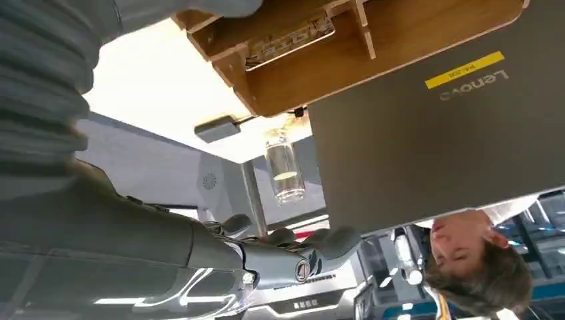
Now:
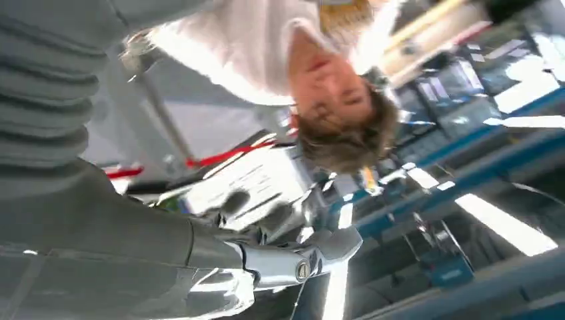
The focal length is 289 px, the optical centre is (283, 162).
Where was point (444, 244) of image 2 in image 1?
out of view
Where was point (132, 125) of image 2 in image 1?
[232, 201]
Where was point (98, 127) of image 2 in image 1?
[203, 193]
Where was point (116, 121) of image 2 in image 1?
[219, 193]
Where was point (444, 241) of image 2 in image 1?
out of view
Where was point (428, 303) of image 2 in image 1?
out of view
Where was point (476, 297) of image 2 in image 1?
out of view
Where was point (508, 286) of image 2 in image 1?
out of view
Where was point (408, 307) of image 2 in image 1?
out of view
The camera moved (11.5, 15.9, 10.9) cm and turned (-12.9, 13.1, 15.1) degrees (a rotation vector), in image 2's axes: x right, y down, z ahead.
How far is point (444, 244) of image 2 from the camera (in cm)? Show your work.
Same point in image 1: out of view, so can't triangulate
Estimated depth ≈ 202.0 cm
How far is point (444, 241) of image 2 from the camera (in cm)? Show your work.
Same point in image 1: out of view, so can't triangulate
Estimated depth ≈ 203.2 cm
